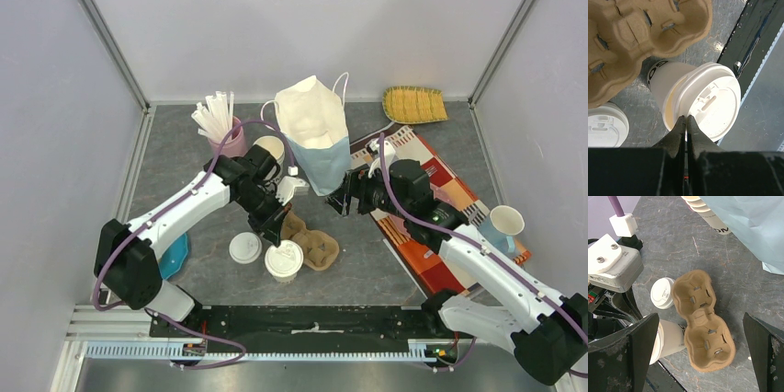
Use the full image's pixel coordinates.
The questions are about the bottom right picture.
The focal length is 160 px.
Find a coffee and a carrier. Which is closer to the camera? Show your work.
Coffee: pixel (668, 339), depth ≈ 30.4 cm
Carrier: pixel (703, 331), depth ≈ 36.6 cm
Comparison: 30.4 < 36.6
Closer: coffee
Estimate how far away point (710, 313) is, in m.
0.342
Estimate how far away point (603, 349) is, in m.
0.070
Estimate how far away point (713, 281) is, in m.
0.390
